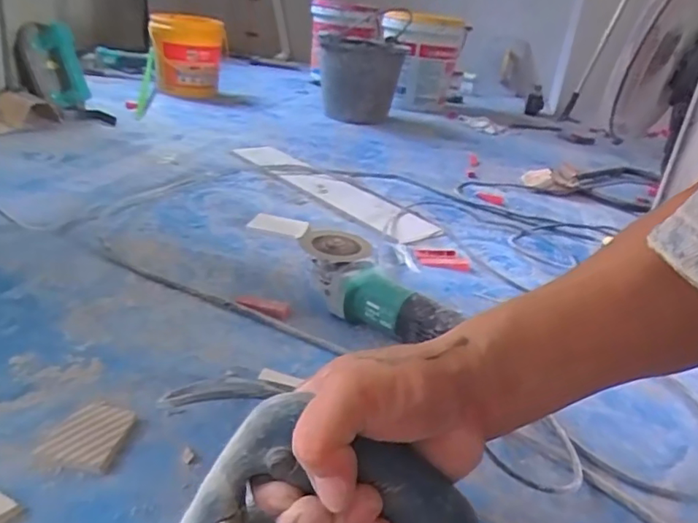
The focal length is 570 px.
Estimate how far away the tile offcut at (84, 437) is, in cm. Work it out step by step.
Edge pixels: (33, 452), (135, 414)
Actual size ≈ 9.9 cm
Size in the image = √((135 − 33)² + (452 − 414)²) = 109 px
Distance from the camera = focal length × actual size / size in the image = 570 × 9.9 / 109 = 51.8 cm
